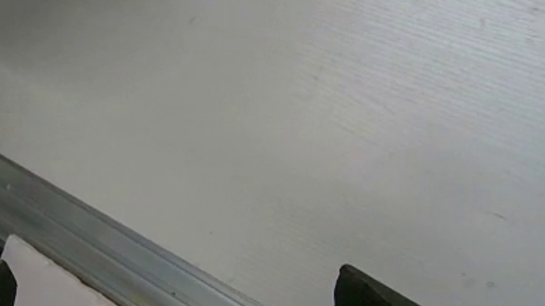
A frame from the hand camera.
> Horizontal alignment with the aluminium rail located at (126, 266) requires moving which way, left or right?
Left.
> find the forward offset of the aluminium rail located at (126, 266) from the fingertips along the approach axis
215mm.
